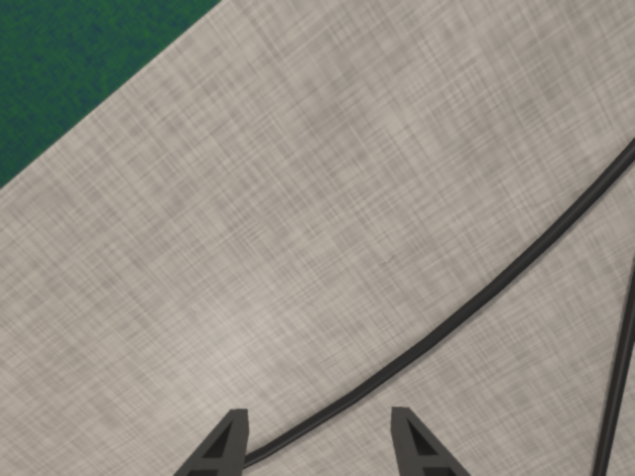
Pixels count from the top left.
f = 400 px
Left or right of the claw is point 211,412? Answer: Left
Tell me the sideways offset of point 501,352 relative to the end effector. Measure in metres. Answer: 0.087 m right
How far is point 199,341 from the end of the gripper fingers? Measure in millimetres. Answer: 91 mm
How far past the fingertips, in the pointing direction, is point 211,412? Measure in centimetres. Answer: 6.8 cm
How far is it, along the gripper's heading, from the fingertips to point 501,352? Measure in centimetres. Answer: 6.9 cm
